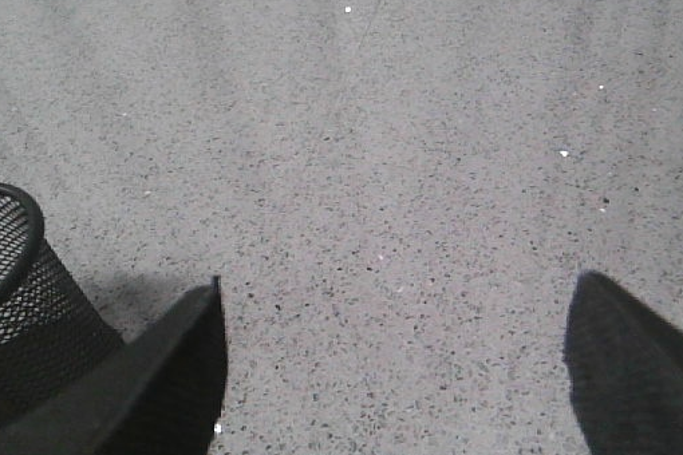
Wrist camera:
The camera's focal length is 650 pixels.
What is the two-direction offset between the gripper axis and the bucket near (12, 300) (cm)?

left by 14.4 cm / down by 6.9 cm

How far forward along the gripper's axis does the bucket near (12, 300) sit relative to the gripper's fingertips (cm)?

11.7 cm

